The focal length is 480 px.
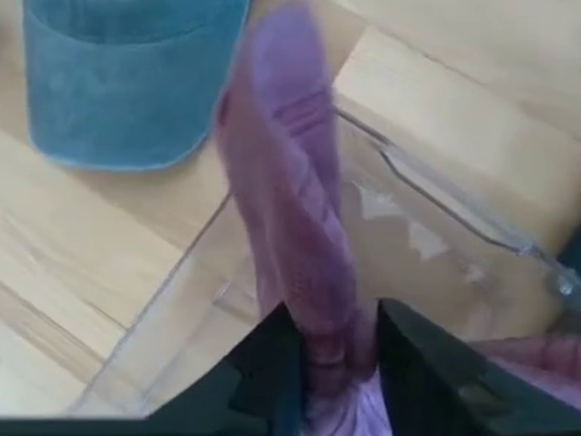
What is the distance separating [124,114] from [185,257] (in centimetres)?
9.8

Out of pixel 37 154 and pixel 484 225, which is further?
pixel 37 154

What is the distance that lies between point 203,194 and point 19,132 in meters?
0.148

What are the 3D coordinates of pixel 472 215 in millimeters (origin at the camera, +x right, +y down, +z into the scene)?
(109, -2, 284)

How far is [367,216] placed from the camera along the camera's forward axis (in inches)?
11.72

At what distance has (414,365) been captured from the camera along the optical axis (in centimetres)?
7.8

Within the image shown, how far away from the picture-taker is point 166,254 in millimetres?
324

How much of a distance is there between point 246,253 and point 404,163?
11.4 cm

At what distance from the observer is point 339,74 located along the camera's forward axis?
1.000 ft

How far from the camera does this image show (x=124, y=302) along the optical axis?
329 millimetres

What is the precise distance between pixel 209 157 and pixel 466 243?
0.172 m

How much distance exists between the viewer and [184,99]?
307mm

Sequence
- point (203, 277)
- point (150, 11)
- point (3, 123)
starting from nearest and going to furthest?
1. point (150, 11)
2. point (203, 277)
3. point (3, 123)

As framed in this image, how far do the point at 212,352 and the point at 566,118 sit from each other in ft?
0.852

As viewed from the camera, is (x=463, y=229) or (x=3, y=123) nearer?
(x=463, y=229)

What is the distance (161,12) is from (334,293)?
247 mm

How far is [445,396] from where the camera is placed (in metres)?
0.067

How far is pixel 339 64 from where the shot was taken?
0.305 meters

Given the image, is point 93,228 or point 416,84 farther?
point 93,228

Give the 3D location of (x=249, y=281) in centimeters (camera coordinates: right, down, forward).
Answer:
(-2.6, 4.1, 31.0)

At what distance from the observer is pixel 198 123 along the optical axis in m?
0.314

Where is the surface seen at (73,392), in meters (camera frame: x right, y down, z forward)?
(-0.152, 0.122, 0.334)

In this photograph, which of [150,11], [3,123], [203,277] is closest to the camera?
[150,11]
